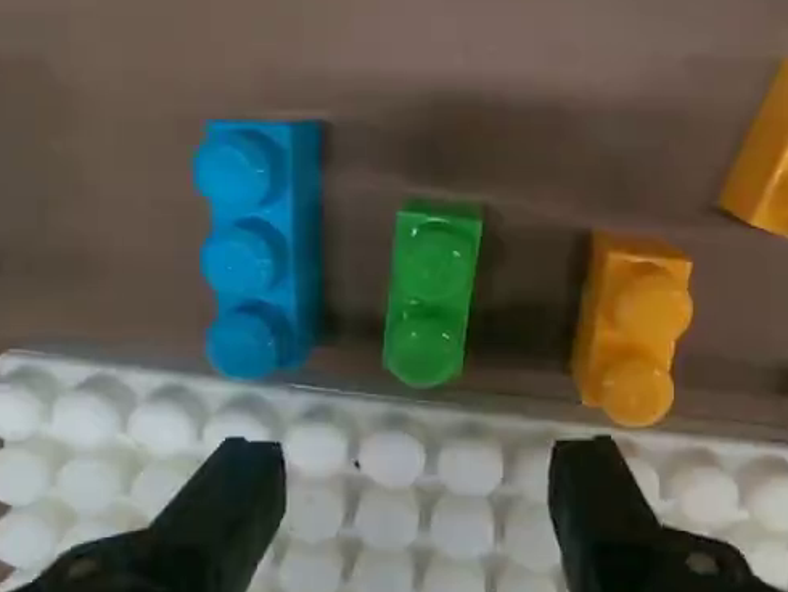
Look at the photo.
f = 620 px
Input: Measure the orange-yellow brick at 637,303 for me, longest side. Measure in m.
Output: I'd say 0.068 m.
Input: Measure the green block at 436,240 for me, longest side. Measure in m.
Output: I'd say 0.067 m.
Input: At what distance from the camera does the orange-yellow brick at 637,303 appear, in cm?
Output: The camera is 21.2 cm from the orange-yellow brick at 637,303.
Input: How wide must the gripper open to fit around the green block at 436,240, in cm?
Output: Looks like 3.0 cm.
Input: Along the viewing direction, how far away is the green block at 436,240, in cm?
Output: Close to 21.1 cm.
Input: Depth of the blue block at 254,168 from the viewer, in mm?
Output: Looks like 203 mm.
